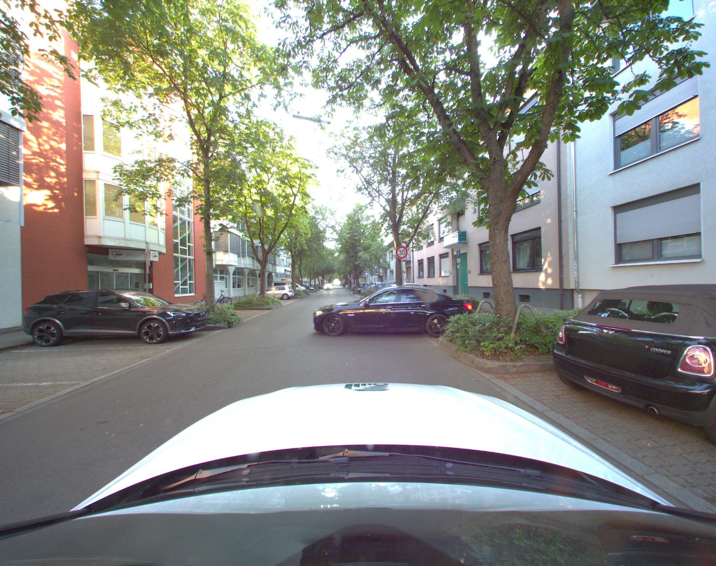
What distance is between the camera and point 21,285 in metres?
9.18

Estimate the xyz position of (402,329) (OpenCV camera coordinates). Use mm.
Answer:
(1107, 1348, 7615)

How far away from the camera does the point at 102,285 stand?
1589cm

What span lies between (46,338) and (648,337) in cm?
1258

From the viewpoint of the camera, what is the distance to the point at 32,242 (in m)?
9.78

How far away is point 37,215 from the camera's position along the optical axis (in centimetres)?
996

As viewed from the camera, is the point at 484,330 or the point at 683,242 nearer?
the point at 484,330

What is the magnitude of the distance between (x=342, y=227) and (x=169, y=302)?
23496 mm

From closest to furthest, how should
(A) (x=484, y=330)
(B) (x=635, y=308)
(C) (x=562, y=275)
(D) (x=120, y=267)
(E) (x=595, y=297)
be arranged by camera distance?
(B) (x=635, y=308), (E) (x=595, y=297), (A) (x=484, y=330), (C) (x=562, y=275), (D) (x=120, y=267)

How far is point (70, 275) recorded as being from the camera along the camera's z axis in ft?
36.3

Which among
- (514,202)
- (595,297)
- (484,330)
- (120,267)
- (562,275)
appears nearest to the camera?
(595,297)

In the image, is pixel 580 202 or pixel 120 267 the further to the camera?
pixel 120 267

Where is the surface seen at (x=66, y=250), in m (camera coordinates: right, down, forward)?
(-12.11, -1.26, 10.94)

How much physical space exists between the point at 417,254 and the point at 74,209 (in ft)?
86.1

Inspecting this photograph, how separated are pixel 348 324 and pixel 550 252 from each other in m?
9.28

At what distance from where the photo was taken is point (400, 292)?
29.5 ft

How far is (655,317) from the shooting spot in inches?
111

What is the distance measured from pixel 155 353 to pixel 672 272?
1354cm

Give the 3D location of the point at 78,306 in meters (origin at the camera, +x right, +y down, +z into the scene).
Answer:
(-7.92, 0.69, 7.46)

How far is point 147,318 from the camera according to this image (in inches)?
298

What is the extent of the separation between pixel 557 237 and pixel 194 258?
2333 cm

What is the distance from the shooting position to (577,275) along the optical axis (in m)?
9.85

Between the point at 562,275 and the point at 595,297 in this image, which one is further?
the point at 562,275
